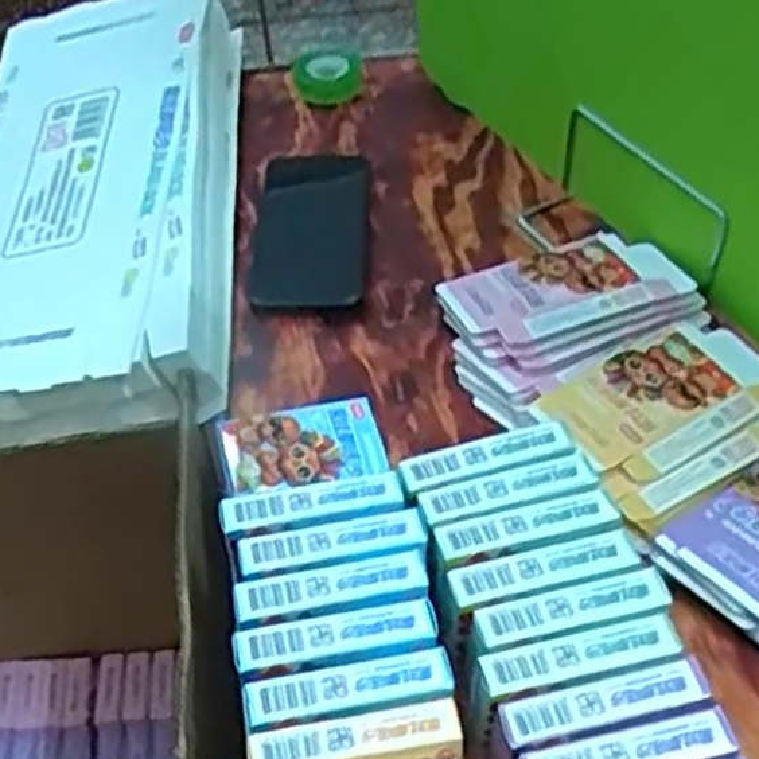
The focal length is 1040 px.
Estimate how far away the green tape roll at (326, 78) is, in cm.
86.7
